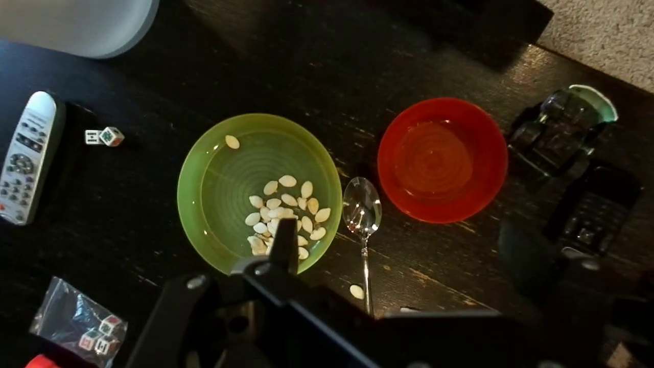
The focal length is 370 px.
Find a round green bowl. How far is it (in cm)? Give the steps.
Pixel: (230, 168)
Opposite edges: (177, 194), (341, 192)
Apparent size = √((341 - 177)² + (194 - 192)²) = 164 px
Physical size ≈ 18.5 cm
Distance from the camera = focal length × physical size / apparent size = 370 × 18.5 / 164 = 41.7 cm
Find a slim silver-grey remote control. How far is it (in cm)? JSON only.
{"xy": [23, 164], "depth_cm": 44.8}
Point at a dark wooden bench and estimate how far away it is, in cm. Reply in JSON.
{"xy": [154, 91], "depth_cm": 43.9}
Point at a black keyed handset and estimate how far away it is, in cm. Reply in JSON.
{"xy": [592, 214], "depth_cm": 36.4}
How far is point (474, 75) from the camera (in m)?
0.387
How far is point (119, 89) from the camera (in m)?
0.445
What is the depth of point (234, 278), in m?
0.120
